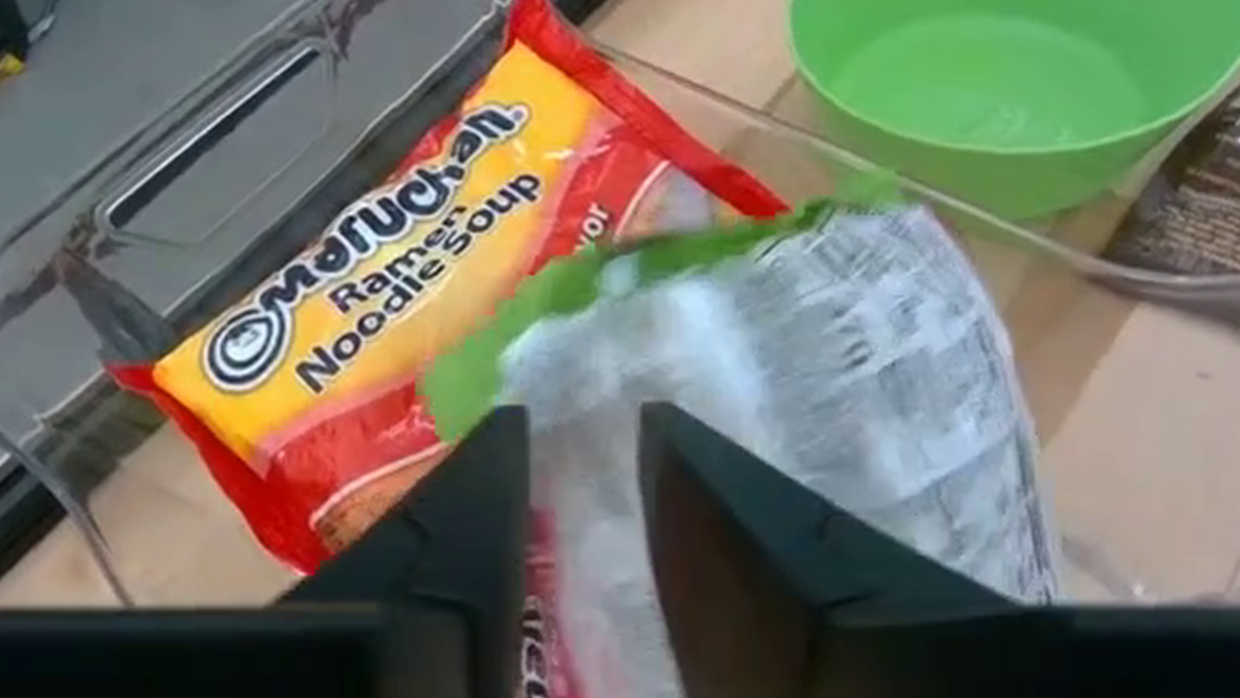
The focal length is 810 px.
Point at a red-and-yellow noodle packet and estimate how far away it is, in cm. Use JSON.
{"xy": [561, 163], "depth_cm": 18.7}
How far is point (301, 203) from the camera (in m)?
0.310
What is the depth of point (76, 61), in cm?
226.7
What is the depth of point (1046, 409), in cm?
21.3
